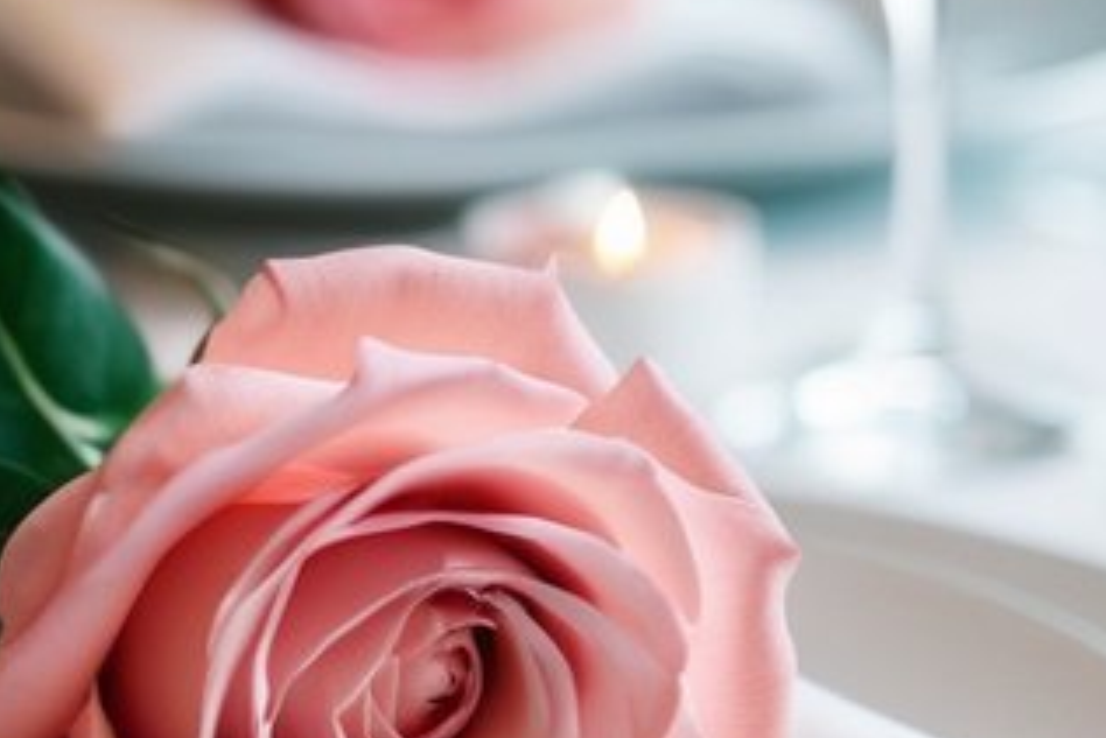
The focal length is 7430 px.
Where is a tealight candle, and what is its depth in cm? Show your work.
Pixel: (638, 267)
Endpoints: (477, 204), (754, 320)
Span in pixels = sqrt((754 - 477)^2 + (320 - 204)^2) = 300 px
Real span ≈ 4.5 cm
Depth = focal length * real span / span in pixels = 7430 * 4.5 / 300 = 111.5 cm
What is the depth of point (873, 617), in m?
0.91
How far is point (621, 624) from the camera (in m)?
0.79
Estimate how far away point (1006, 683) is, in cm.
88.2
